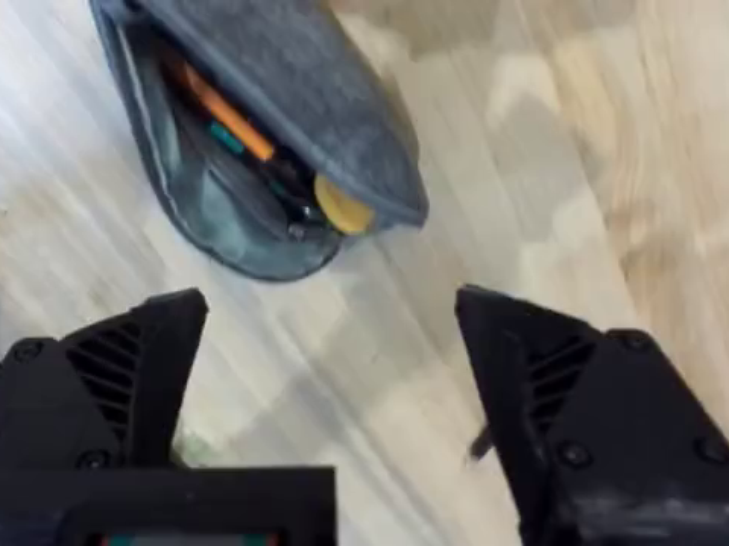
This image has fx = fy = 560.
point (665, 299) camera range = 15 in.
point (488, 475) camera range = 19 in.
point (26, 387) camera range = 5 in.
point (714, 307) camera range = 15 in.
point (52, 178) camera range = 14 in.
